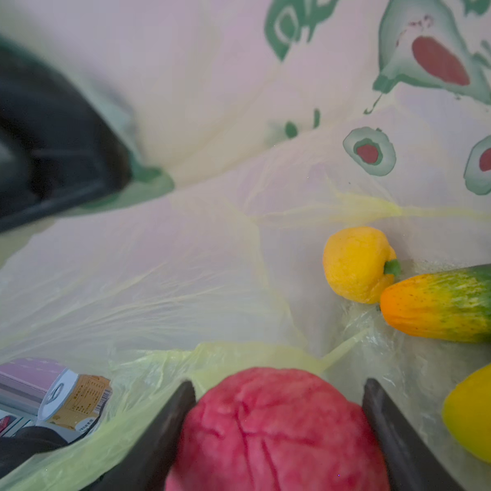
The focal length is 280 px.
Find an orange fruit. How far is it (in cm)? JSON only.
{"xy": [355, 263], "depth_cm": 23.9}
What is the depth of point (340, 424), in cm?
7.7
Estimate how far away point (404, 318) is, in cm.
20.0
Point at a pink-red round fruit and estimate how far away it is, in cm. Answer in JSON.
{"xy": [279, 438], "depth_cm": 7.0}
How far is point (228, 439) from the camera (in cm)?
7.1
